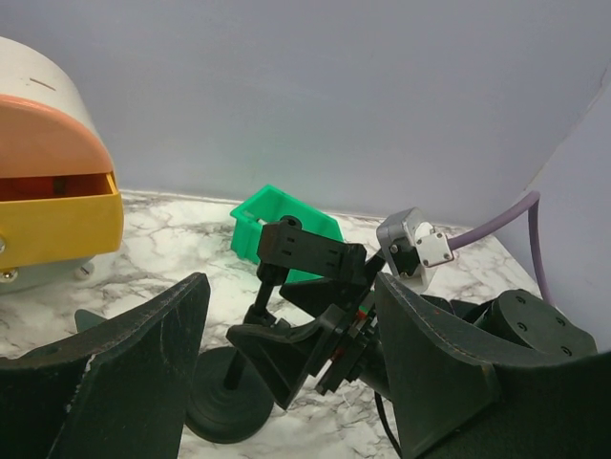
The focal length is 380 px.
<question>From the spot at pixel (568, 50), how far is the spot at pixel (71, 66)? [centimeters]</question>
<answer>~85.2cm</answer>
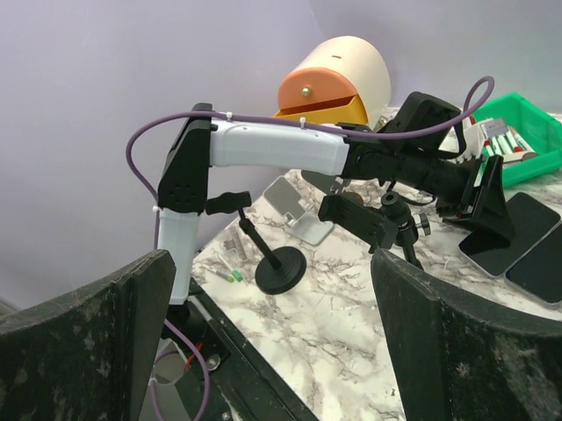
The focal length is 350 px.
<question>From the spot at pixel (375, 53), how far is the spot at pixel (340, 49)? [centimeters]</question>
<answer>~9.1cm</answer>
